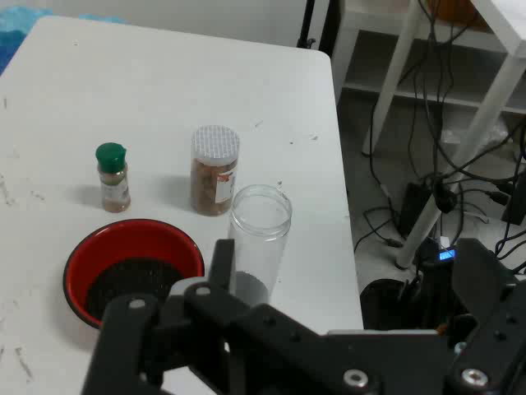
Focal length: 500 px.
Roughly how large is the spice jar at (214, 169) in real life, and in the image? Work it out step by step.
Actual span ≈ 12.9 cm
Edges: (213, 215), (215, 126)
Span in pixels = √((215 − 213)² + (215 − 126)²) = 89 px
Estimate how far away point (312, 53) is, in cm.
104.0
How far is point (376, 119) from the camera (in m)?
1.565
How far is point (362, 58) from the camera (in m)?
1.670
